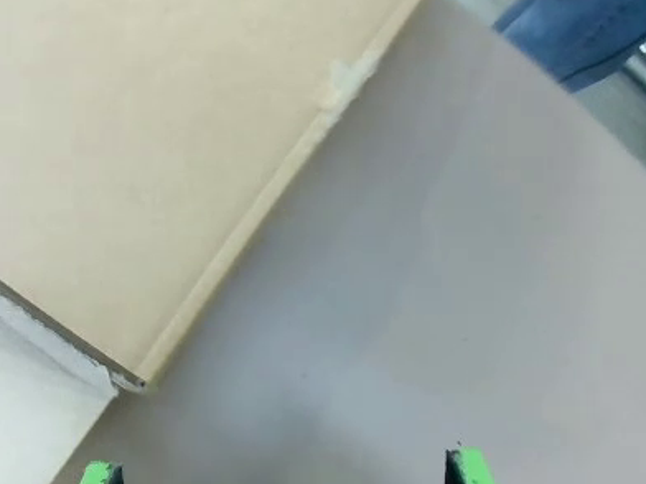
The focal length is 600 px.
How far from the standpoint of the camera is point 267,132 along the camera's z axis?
0.183 m

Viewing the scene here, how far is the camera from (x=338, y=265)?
0.297 metres

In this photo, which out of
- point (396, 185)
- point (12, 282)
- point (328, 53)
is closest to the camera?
point (12, 282)

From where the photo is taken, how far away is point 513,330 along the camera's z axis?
31.2cm

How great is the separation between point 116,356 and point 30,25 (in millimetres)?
99

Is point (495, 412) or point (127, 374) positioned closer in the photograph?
point (127, 374)

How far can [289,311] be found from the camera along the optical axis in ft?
0.936

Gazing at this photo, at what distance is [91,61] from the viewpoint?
0.158 m

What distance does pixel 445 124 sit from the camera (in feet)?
1.092

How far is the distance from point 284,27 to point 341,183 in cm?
12.9

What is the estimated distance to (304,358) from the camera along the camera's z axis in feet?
0.923

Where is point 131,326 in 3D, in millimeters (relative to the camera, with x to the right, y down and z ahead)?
(-54, 23, 160)

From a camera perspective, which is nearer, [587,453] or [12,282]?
[12,282]

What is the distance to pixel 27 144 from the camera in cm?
14.9

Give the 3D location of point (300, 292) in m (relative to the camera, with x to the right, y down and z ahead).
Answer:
(-0.011, 0.024, 0.289)

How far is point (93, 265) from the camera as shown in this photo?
0.156m

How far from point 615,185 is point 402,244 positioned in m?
0.161

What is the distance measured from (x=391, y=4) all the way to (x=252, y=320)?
155mm

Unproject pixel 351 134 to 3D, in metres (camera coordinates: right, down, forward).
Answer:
(0.016, -0.058, 0.316)

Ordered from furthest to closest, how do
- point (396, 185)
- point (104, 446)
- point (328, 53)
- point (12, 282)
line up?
point (396, 185), point (104, 446), point (328, 53), point (12, 282)

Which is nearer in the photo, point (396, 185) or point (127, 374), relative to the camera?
point (127, 374)

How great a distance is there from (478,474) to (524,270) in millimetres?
210

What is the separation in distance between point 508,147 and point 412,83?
67mm
